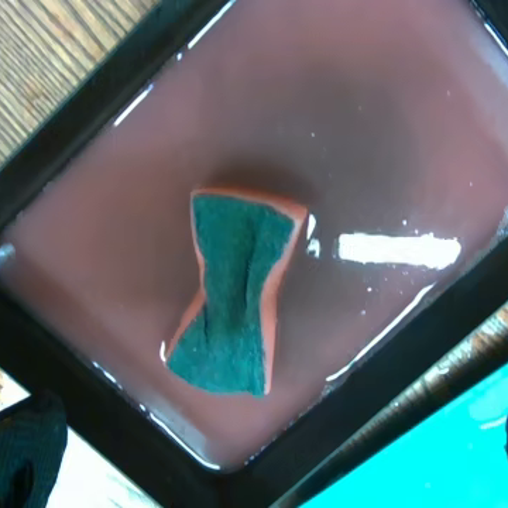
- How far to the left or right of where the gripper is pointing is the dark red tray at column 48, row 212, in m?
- 0.115 m to the left.
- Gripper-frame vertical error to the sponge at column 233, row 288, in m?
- 0.031 m down.
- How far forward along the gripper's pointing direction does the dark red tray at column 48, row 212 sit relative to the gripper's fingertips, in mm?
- 135 mm.
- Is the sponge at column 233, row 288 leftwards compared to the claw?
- Yes.
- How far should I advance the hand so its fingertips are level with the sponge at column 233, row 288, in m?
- 0.107 m.
